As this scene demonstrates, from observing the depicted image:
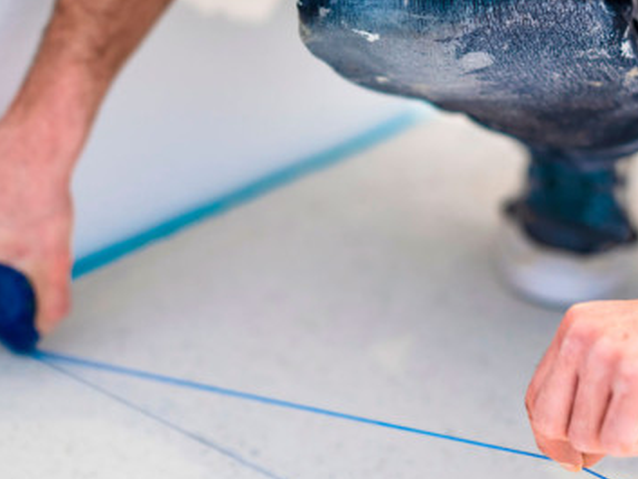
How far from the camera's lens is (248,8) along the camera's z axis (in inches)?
42.8

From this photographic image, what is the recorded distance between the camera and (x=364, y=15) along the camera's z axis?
71 cm

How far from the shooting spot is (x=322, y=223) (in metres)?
1.15

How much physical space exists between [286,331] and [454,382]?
19 cm

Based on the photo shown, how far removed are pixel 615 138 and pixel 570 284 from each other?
22cm

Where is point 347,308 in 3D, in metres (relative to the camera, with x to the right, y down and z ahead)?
(0.03, 0.08, 0.99)

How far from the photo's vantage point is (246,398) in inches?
33.5

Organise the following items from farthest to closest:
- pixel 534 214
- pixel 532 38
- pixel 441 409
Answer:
1. pixel 534 214
2. pixel 441 409
3. pixel 532 38

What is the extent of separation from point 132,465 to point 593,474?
1.35 feet

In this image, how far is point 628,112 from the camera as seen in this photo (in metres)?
0.77

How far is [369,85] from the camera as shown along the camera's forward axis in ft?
2.81

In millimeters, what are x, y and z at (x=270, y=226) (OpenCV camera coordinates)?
(-63, -16, 1133)

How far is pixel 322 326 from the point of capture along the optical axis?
0.96 meters

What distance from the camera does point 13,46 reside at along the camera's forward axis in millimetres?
876

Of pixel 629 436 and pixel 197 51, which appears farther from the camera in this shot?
pixel 197 51

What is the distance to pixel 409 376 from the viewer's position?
35.0 inches

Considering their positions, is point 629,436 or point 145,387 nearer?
point 629,436

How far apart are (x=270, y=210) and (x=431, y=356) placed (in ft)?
1.15

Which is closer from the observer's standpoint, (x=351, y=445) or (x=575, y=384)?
(x=575, y=384)

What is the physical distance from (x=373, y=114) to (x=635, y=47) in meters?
0.68

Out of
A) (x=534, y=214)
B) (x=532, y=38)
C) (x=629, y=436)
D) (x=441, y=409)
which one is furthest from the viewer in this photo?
(x=534, y=214)

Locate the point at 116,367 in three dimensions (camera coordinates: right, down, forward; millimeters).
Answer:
(-203, 130, 882)

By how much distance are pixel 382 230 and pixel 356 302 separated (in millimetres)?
169
